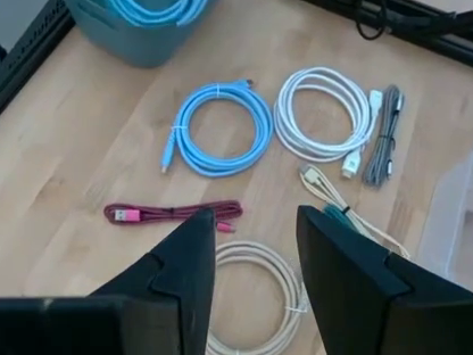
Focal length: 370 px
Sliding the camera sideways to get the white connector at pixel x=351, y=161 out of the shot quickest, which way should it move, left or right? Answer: Left
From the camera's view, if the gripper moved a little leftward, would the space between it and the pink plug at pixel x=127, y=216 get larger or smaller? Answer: Smaller
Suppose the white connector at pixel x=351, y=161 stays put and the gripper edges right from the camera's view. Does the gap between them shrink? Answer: Yes
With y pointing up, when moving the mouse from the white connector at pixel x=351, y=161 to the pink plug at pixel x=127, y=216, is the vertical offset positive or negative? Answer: Negative
